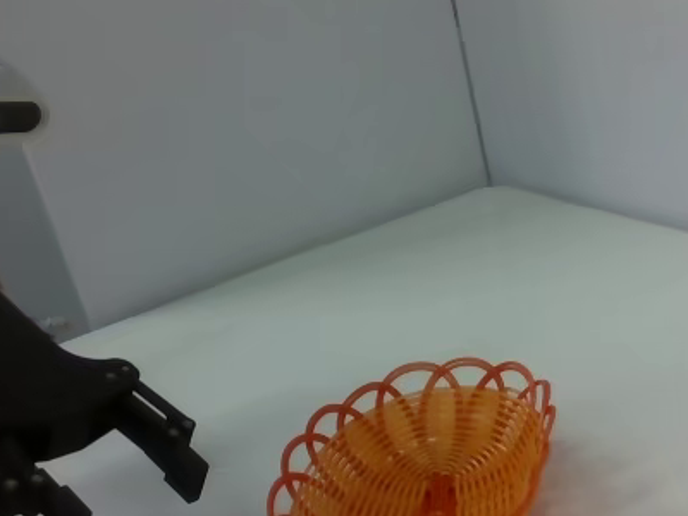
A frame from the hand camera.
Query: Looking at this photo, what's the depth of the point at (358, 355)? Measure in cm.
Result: 69.7 centimeters
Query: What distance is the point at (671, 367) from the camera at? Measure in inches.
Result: 22.6 inches
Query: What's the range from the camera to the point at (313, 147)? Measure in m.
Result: 0.940 meters
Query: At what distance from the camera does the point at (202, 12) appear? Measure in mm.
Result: 878 millimeters
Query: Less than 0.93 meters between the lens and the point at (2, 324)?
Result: yep
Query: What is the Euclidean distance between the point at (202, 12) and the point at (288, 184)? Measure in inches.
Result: 6.5 inches
